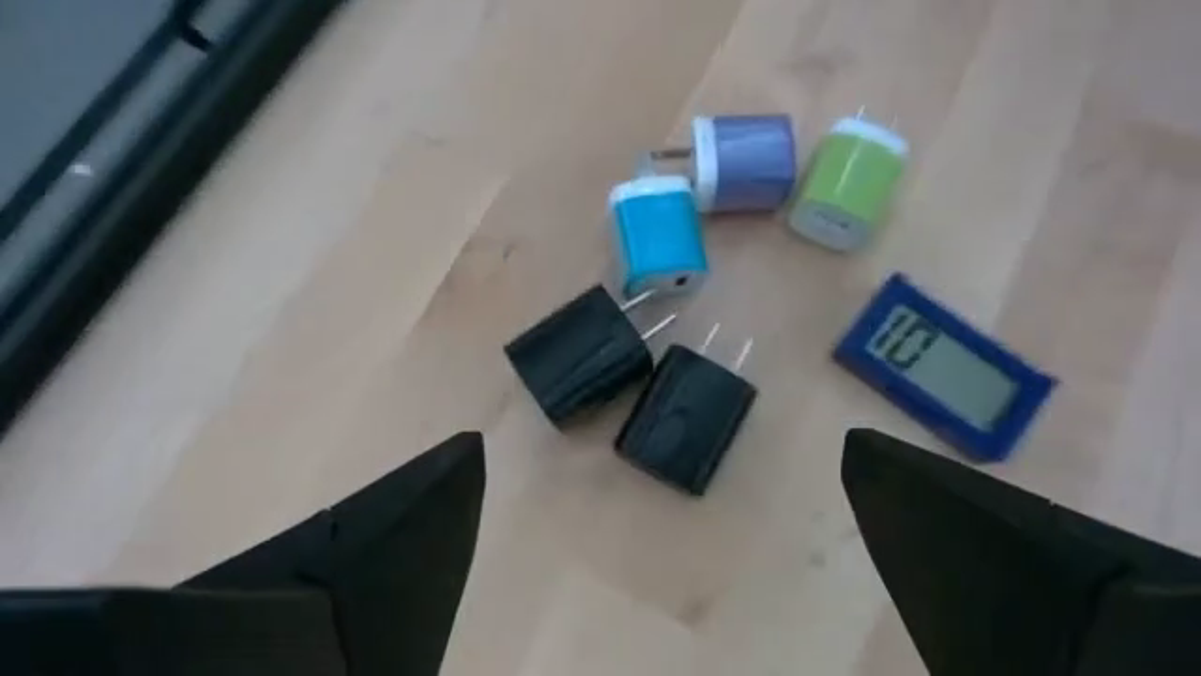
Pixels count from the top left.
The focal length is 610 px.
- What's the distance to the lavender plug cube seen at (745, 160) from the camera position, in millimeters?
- roughly 207 mm
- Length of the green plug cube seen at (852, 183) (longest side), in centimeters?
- roughly 4.4 cm
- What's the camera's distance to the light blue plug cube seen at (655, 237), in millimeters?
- roughly 200 mm
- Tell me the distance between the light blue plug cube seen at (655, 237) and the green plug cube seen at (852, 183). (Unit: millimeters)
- roughly 69 mm
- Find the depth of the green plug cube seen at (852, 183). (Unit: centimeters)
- roughly 20.2 cm
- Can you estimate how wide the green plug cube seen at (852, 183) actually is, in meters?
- roughly 0.029 m
